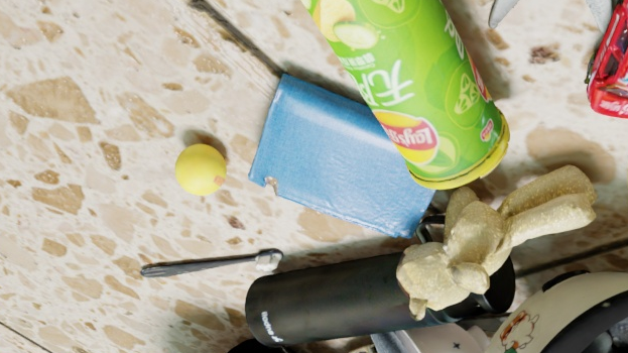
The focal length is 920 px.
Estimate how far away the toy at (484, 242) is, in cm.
65.7
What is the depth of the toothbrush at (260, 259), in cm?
87.9
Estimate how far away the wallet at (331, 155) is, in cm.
67.2
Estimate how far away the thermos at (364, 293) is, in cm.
78.6
